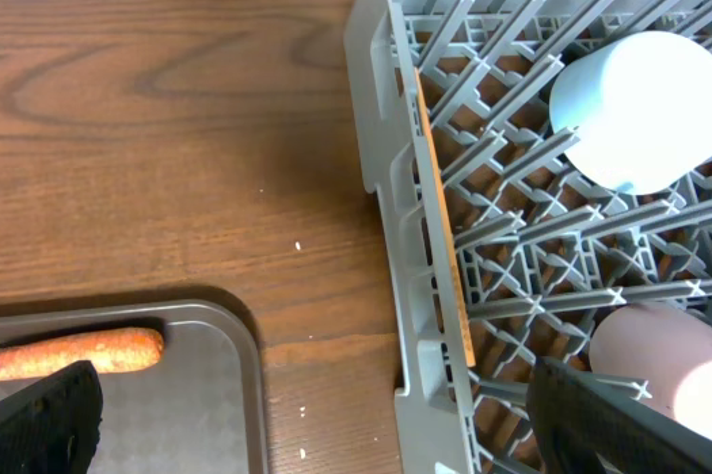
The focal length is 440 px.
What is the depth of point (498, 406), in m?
0.329
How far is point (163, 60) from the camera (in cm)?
37.0
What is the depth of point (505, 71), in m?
0.386
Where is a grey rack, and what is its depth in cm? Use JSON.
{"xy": [408, 252], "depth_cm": 28.1}
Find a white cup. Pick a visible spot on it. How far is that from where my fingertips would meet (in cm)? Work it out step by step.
Where the fingertips would meet: at (302, 397), depth ≈ 9.5 cm
White cup: at (640, 110), depth ≈ 28.5 cm
Ahead = object depth - fingertip depth = 28.5 - 9.5 = 19.0 cm
Right of the fingertips ≈ 22.0 cm
Down from the fingertips ≈ -11.7 cm
Total distance = √(ahead² + right² + down²) = √(19.0² + 22.0² + (-11.7)²) = 31.3 cm
